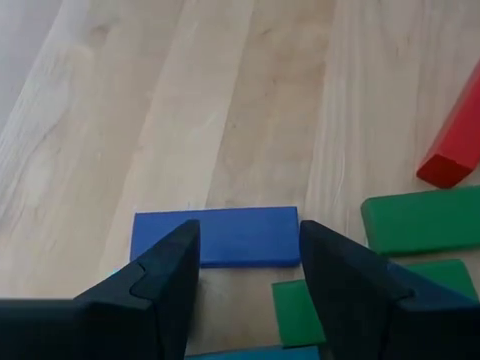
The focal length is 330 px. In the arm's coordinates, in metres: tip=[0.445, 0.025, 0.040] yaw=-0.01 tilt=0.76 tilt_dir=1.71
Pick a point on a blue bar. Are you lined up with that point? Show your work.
Blue bar: at (216, 237)
Spot straight below the gripper: (254, 256)
Offset right in the image: about -0.016 m
Offset up in the image: about 0.009 m
Image right, in the arm's axes = (cos(yaw), sin(yaw)) = (cos(-0.01), sin(-0.01)) = (1.000, -0.010)
Image up, in the arm's axes = (-sin(yaw), cos(yaw)) = (0.010, 1.000)
Move = offset right * image right + offset up * image up = -0.016 * (1.000, -0.010) + 0.009 * (0.010, 1.000) = (-0.016, 0.009) m
Goal = tip + move = (0.445, 0.025) + (-0.016, 0.009) = (0.429, 0.034) m
Distance to move = sqrt((-0.016)^2 + 0.009^2) = 0.018 m
Lined up (within 0.02 m)? 0.018 < 0.02, so yes
